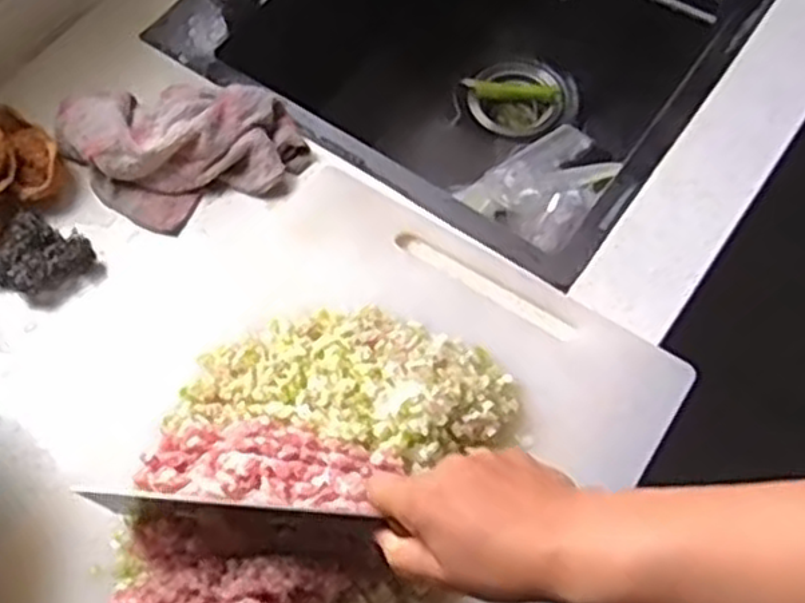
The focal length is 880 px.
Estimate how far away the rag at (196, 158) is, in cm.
76.0
